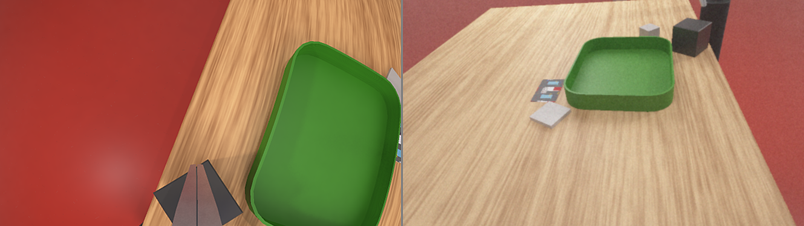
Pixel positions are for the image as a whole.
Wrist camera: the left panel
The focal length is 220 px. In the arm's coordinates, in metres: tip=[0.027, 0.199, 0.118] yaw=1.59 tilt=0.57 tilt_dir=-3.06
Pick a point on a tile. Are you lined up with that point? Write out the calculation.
Tile: pixel (397, 84)
Going straight down, the gripper lands at: (198, 166)
Error right in the picture ≈ 0.364 m
Error up in the picture ≈ 0.104 m
Picture right, in the arm's axes = (cos(yaw), sin(yaw)) = (cos(1.59), sin(1.59)) = (-0.019, 1.000)
Picture up, in the arm's axes = (-sin(yaw), cos(yaw)) = (-1.000, -0.019)
Move = error right × picture right + error up × picture up = 0.364 × (-0.019, 1.000) + 0.104 × (-1.000, -0.019) = (-0.111, 0.362) m
Target = tip + move = (0.027, 0.199) + (-0.111, 0.362) = (-0.084, 0.561) m
Length of the move = √((-0.111)² + 0.362²) = 0.379 m
Lined up (within 0.02 m)? 0.379 ≥ 0.02, so no
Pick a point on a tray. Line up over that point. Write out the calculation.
Tray: pixel (326, 149)
Going straight down, the gripper lands at: (198, 166)
Error right in the picture ≈ 0.177 m
Error up in the picture ≈ 0.009 m
Picture right, in the arm's axes = (cos(yaw), sin(yaw)) = (cos(1.59), sin(1.59)) = (-0.019, 1.000)
Picture up, in the arm's axes = (-sin(yaw), cos(yaw)) = (-1.000, -0.019)
Move = error right × picture right + error up × picture up = 0.177 × (-0.019, 1.000) + 0.009 × (-1.000, -0.019) = (-0.012, 0.177) m
Target = tip + move = (0.027, 0.199) + (-0.012, 0.177) = (0.015, 0.376) m
Length of the move = √((-0.012)² + 0.177²) = 0.177 m
Already lined up (within 0.02 m)? 0.177 ≥ 0.02, so no
